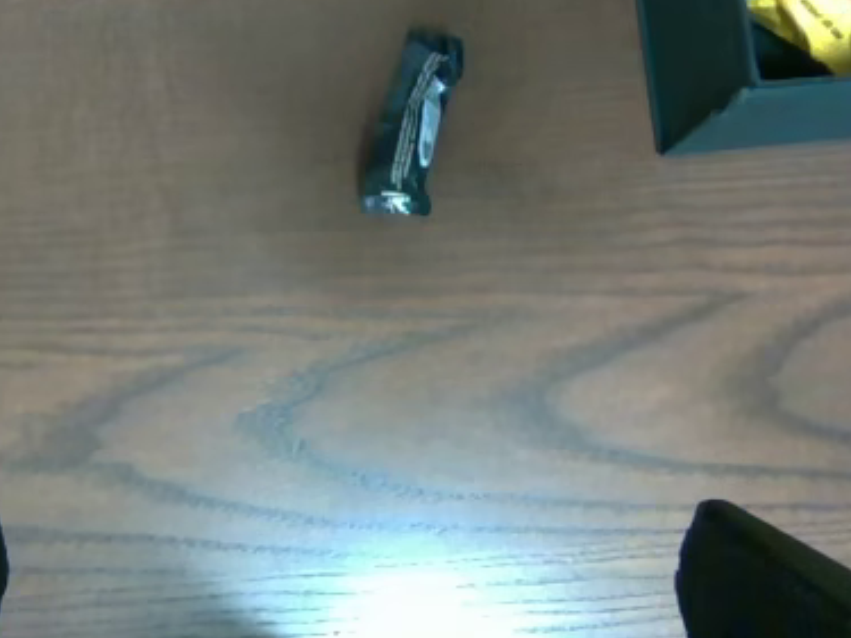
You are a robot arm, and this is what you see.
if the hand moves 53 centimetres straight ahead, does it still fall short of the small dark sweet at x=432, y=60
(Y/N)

N

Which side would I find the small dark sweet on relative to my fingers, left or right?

Right for the small dark sweet.

